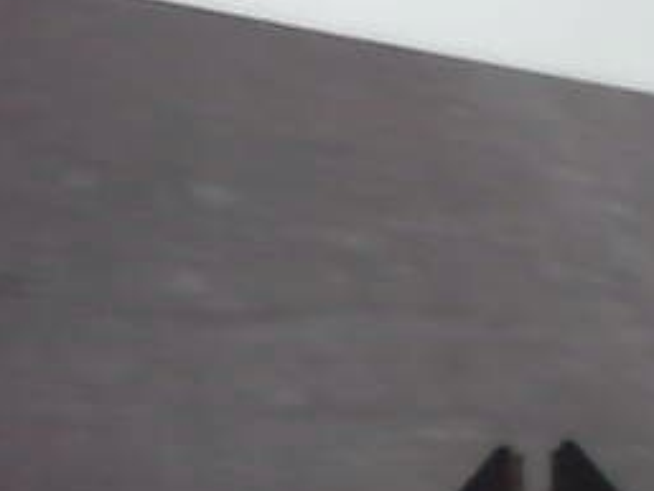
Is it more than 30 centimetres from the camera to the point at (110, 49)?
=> Yes.
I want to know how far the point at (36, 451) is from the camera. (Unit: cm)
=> Around 47.4 centimetres.
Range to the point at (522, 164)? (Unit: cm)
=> Around 74.4 centimetres.
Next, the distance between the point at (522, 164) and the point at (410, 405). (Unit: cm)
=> Around 25.1 centimetres.
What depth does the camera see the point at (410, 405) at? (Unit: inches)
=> Around 21.5 inches.
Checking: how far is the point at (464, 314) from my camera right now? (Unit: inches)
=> Around 24.0 inches.
